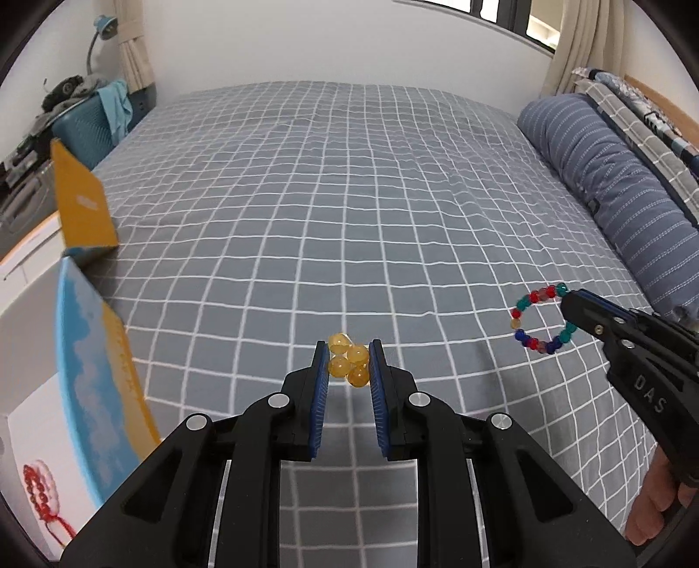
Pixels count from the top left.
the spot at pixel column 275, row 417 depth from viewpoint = 0.066 m
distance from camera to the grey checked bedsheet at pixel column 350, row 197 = 0.408 m
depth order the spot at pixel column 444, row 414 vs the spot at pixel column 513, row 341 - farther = the spot at pixel column 513, row 341
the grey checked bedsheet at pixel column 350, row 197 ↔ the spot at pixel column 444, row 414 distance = 0.385 m
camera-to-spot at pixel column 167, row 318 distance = 0.241 m
